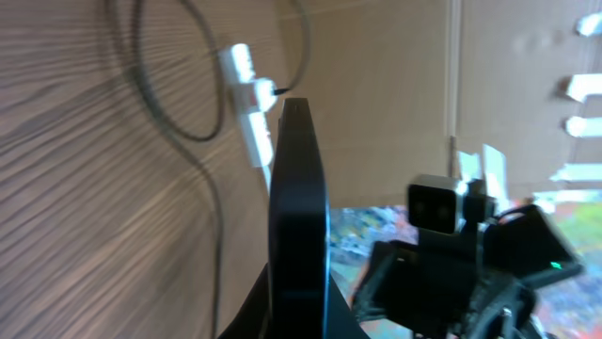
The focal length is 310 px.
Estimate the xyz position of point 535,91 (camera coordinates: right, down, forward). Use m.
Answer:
(0.617, -0.207, 0.796)

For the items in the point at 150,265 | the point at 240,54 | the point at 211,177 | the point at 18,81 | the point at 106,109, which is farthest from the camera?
the point at 240,54

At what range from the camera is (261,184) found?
1.965ft

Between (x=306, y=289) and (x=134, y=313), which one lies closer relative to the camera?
(x=306, y=289)

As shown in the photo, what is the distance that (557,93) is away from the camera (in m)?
0.789

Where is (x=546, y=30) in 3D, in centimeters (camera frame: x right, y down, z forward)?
(59.4, -33.9, 73.4)

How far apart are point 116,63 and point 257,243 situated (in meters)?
0.372

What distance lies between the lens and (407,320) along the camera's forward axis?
0.256m

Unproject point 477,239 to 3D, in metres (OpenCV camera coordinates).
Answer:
(0.145, 0.057, 0.250)

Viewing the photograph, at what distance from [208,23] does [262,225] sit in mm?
356

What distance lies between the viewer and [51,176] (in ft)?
0.685

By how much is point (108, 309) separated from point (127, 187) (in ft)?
0.330

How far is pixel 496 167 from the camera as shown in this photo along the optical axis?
0.905 m

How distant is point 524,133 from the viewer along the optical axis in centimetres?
84.7

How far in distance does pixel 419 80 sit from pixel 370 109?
0.154 m

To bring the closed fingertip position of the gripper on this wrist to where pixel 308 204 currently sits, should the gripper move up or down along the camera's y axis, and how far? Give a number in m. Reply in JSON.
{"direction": "up", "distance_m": 0.027}

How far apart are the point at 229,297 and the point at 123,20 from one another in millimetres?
365

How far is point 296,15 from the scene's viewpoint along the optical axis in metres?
0.820

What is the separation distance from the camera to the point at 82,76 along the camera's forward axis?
23.9cm

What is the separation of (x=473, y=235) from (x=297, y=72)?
0.735 metres

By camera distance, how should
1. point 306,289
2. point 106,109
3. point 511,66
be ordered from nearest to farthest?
point 306,289 → point 106,109 → point 511,66

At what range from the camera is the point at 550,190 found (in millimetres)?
909

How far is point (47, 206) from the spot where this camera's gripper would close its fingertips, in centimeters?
20.4

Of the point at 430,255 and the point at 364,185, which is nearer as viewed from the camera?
the point at 430,255

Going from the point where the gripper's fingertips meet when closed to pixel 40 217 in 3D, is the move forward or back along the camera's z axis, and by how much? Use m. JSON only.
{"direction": "forward", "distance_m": 0.105}

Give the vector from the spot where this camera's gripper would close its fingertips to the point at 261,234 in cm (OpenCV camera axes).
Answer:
(-7.5, 8.7, 47.7)

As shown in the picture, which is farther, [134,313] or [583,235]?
[583,235]
